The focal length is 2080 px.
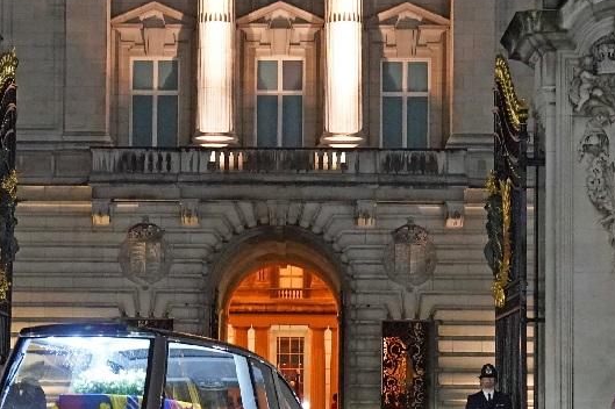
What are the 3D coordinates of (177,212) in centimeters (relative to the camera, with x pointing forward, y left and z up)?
(4786, 300, -17)

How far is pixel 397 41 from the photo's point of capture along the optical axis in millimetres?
50821

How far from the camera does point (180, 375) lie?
1349 cm

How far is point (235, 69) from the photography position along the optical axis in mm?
50492

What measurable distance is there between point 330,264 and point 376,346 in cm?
234

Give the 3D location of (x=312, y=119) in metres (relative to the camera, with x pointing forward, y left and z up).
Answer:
(50.85, -0.11, 2.08)

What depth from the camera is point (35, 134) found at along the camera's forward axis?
4877 centimetres

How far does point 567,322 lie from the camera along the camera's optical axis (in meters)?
19.1

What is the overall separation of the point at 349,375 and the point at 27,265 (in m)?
7.89

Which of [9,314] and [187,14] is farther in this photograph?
[187,14]

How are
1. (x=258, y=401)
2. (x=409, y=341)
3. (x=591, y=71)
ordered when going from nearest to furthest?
(x=258, y=401), (x=591, y=71), (x=409, y=341)

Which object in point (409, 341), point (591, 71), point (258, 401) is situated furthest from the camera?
point (409, 341)

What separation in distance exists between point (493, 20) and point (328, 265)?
708 cm

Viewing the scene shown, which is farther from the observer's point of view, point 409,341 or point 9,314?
point 409,341

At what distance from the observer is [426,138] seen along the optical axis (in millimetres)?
50363

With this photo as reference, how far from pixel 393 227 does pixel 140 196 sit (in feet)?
19.3

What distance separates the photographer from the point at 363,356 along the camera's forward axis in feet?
156

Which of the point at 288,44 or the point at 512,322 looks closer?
the point at 512,322

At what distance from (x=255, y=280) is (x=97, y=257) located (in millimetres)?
6318

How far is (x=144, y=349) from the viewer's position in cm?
1336

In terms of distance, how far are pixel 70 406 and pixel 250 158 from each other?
34.8 m

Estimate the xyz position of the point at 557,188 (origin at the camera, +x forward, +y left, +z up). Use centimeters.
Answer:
(1916, -229, 14)

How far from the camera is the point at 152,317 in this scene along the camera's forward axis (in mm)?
46442
